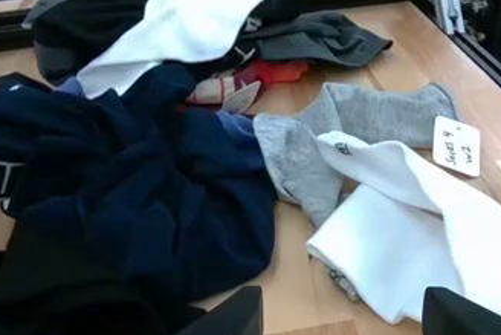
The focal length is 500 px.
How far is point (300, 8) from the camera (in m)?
0.445
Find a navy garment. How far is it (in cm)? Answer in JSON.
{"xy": [127, 175], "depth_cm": 27.2}
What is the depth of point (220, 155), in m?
0.300
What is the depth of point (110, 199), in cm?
26.0
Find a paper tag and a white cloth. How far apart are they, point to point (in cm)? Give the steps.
Paper tag: at (455, 136), depth ≈ 35.1 cm
White cloth: at (194, 16), depth ≈ 36.2 cm
Gap across the image ≈ 20.9 cm
Depth gap = 36.2 − 35.1 = 1.1 cm
Total distance = √(gap across the image² + depth gap²) = √(20.9² + 1.1²) = 20.9 cm
